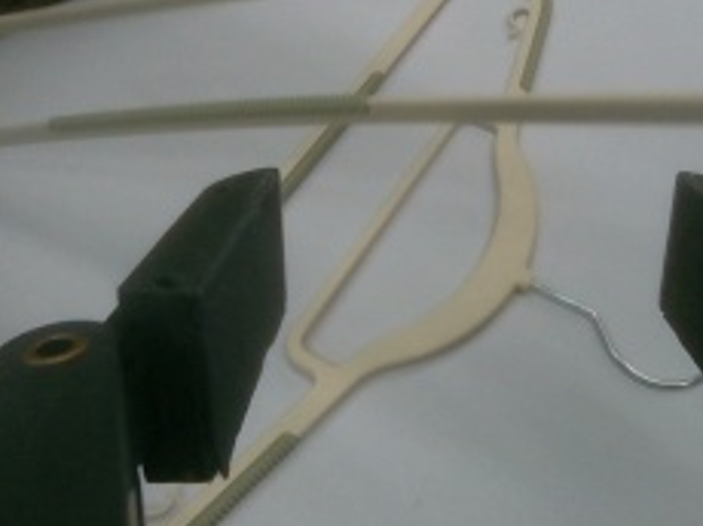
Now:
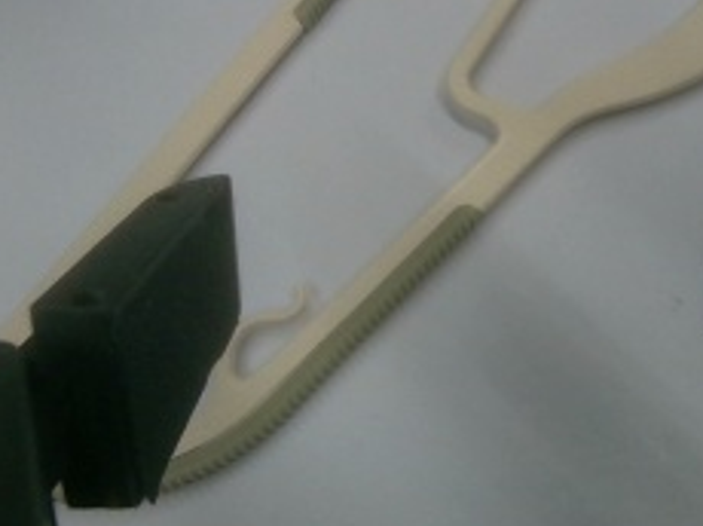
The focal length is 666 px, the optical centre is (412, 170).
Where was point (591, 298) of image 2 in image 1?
[363, 501]
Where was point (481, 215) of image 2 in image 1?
[297, 440]
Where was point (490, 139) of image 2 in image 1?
[311, 383]
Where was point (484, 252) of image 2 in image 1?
[297, 466]
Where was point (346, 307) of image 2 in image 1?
[199, 506]
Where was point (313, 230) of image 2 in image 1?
hidden
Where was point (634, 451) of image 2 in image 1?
out of view
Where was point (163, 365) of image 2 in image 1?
on the gripper
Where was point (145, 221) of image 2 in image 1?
on the gripper
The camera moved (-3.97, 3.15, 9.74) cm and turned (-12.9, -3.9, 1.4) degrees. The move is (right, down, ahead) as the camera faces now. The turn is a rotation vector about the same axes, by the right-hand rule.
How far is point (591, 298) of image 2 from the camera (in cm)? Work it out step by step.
Same point in image 1: (363, 501)
Lens distortion: small
Corrected for the turn = (363, 501) rotated by (12.9, 3.9, -1.4) degrees = (416, 330)
Shift in x = 416 − 591 = -175 px
Pixels from centre = 416 − 412 = 4 px
Depth = (focal length × move right − pixels from centre × move ahead) ÷ shift = (666 × (-3.97) − 4 × 9.74) ÷ (-175) = (-2644.02 − 38.96) ÷ (-175) = -2682.98 ÷ (-175) = 15.3 cm
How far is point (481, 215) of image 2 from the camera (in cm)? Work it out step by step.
Same point in image 1: (297, 440)
Lens distortion: small
Corrected for the turn = (297, 440) rotated by (12.9, 3.9, -1.4) degrees = (353, 278)
Shift in x = 353 − 481 = -128 px
Pixels from centre = 353 − 412 = -59 px
Depth = (focal length × move right − pixels from centre × move ahead) ÷ shift = (666 × (-3.97) − (-59) × 9.74) ÷ (-128) = (-2644.02 − (-574.66)) ÷ (-128) = -2069.36 ÷ (-128) = 16.2 cm
